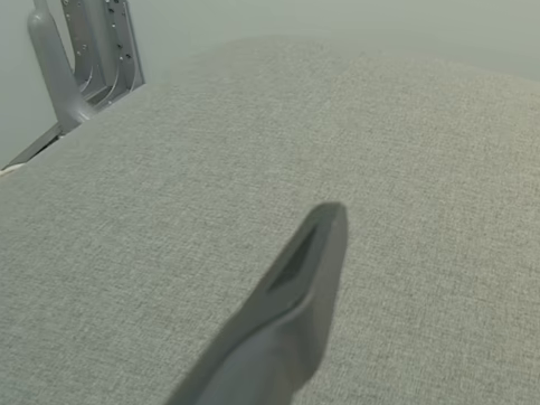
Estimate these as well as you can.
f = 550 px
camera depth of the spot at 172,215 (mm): 312
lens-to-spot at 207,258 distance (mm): 285
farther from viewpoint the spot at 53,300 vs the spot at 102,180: spot at 102,180
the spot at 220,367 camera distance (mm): 79
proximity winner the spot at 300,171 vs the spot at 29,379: spot at 29,379
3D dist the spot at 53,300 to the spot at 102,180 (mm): 86
